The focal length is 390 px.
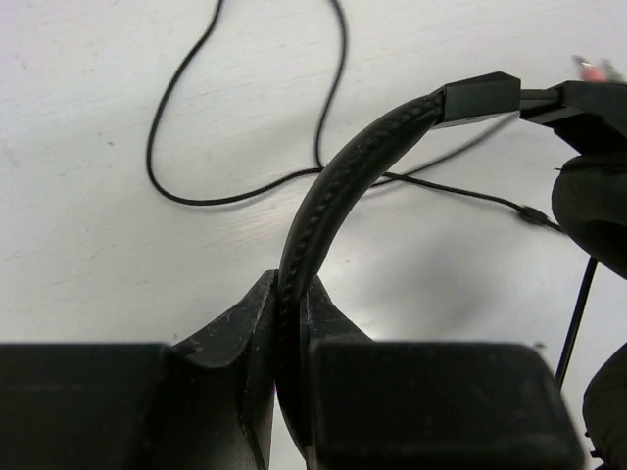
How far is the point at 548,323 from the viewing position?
0.918 feet

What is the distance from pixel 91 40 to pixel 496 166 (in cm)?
29.8

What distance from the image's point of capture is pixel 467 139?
0.933 feet

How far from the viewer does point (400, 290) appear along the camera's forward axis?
0.877 ft

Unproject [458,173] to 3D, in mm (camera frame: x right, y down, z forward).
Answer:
(111, -48, 281)

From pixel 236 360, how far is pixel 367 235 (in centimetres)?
21.2

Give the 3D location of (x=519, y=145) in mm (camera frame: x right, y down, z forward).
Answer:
(162, -71, 290)

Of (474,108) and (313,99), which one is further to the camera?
(313,99)

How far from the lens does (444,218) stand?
0.906ft

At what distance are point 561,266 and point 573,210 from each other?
0.182 meters

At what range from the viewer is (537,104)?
0.122 metres

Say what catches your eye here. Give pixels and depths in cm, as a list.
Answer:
- padded headband (337, 176): 11.1 cm

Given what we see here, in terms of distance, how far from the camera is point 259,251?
0.843ft

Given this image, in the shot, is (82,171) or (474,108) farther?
(82,171)

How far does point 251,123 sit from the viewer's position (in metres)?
0.264

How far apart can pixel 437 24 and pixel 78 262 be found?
0.305 meters

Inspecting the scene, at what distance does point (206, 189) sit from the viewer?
0.839 ft

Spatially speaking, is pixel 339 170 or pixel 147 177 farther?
pixel 147 177
